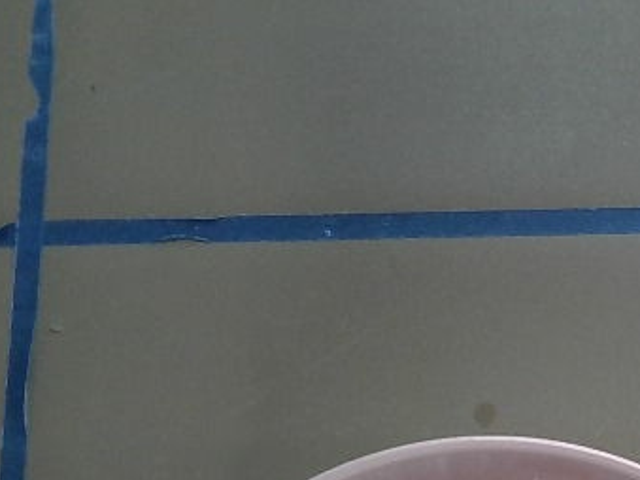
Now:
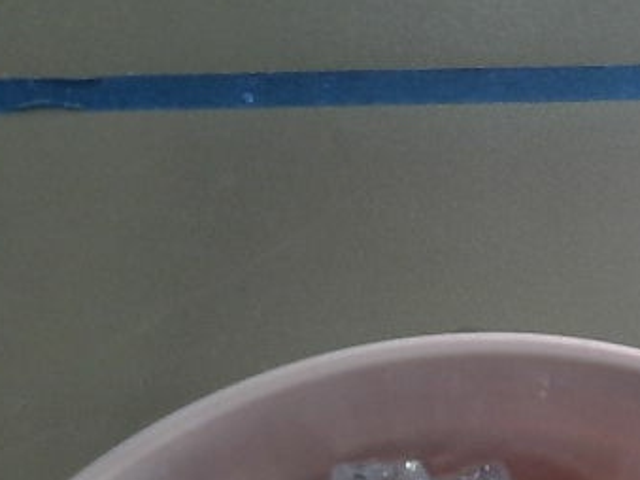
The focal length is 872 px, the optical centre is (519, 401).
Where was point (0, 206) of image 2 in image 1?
[149, 312]
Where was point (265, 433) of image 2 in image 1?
out of view
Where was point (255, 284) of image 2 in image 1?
[332, 370]
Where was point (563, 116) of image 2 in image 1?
[559, 246]
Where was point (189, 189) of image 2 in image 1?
[285, 300]
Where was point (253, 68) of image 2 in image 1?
[332, 211]
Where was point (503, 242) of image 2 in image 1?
[513, 341]
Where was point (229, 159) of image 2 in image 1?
[313, 278]
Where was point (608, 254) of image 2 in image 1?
[591, 349]
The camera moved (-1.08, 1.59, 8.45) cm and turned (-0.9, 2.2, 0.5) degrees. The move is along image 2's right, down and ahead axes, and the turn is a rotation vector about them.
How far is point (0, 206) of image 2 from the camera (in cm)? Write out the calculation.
In image 1: (149, 312)
Lens distortion: small
With the camera's turn undone = (149, 312) rotated by (0.9, -2.2, -0.5) degrees = (107, 300)
Parallax in x = 107 - 0 = 107 px
Pixels from centre = 107 - 519 = -412 px
Depth = (focal length · move right - pixels from centre · move ahead) / parallax = (872 · (-1.08) - (-412) · 8.45) / 107 = (-941.76 - (-3481.4)) / 107 = 2539.64 / 107 = 23.7 cm
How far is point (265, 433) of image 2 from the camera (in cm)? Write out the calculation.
In image 1: out of view, so can't triangulate
Depth ≈ 14.4 cm
